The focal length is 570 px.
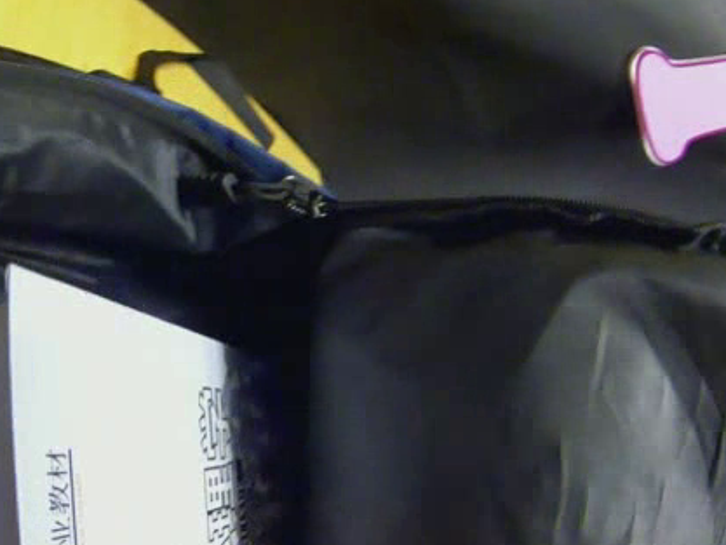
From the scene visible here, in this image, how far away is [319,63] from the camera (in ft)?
1.434

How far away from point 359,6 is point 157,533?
0.413 meters

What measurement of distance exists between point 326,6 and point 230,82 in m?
0.111

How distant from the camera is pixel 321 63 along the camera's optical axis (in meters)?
0.438

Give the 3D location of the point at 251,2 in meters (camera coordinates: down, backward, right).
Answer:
(-0.230, -0.371, -0.053)

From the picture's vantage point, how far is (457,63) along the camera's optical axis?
443 millimetres

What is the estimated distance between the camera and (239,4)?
1.218 ft

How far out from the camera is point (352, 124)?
1.668 ft

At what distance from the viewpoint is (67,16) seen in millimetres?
264

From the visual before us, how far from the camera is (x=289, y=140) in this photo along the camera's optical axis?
0.515 m

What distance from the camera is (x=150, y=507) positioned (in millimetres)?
107

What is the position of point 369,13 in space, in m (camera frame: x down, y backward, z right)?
(-0.225, -0.393, 0.033)

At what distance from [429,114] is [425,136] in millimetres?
31

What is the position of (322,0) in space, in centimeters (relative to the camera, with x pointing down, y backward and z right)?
(-23.0, -37.8, 0.0)

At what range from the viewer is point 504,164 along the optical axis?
541mm

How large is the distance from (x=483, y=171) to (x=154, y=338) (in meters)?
0.480
